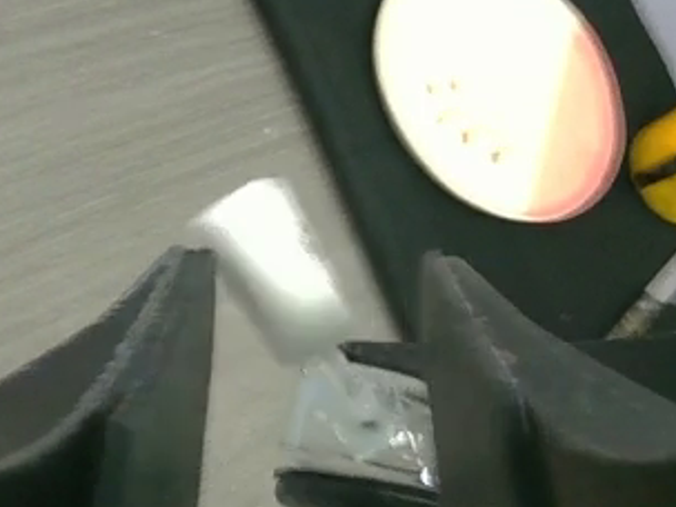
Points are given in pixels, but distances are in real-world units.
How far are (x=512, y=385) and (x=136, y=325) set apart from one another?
47 mm

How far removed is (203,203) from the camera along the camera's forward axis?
50.9cm

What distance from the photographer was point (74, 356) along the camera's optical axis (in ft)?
0.324

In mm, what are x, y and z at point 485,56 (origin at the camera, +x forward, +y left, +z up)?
(627, -108, 144)

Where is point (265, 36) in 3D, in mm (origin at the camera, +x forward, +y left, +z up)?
(559, 47, 141)

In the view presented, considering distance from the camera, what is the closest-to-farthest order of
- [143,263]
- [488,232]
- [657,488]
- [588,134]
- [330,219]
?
[657,488] < [143,263] < [330,219] < [488,232] < [588,134]

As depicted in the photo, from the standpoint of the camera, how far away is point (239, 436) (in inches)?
19.04

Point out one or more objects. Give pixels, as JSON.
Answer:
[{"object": "white cap", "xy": [272, 267]}]

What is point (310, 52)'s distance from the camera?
558mm

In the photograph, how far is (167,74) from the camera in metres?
0.521

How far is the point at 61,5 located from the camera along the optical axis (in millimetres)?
501

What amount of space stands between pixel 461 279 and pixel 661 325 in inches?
21.99

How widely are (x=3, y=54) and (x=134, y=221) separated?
0.389 ft

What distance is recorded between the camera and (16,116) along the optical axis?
1.549 ft

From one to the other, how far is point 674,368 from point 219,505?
35.3 cm

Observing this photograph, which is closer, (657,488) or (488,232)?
(657,488)

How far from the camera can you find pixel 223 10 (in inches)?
21.65

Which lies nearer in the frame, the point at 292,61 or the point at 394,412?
the point at 394,412
